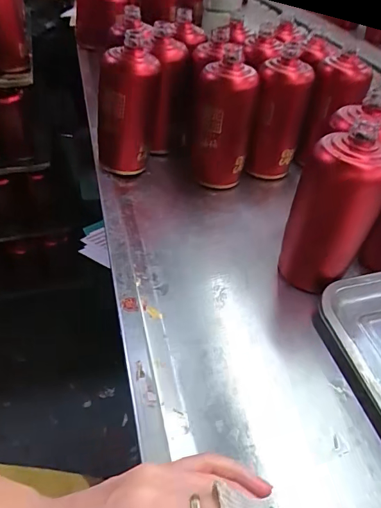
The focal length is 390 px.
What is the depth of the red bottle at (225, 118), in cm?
57.6
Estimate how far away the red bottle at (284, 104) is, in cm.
59.7
